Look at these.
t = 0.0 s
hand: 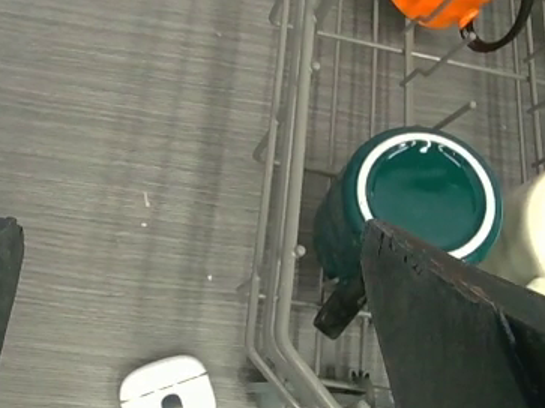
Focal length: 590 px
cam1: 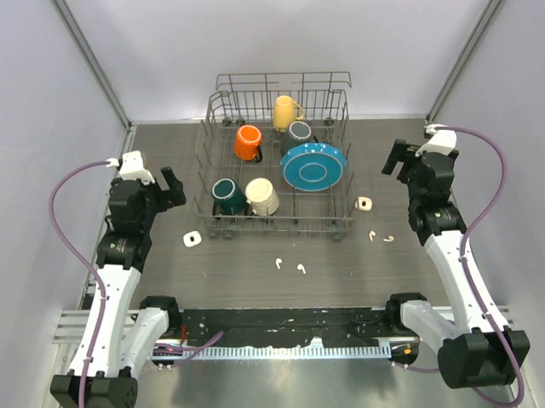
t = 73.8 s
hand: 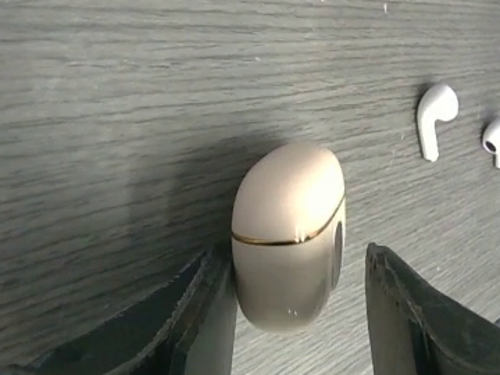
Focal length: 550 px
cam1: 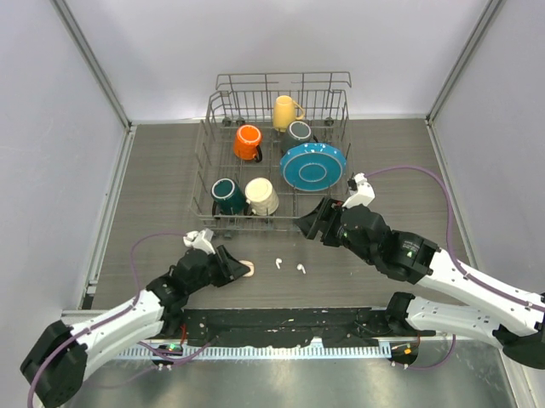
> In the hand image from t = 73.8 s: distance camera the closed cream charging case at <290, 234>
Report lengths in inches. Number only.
4.9
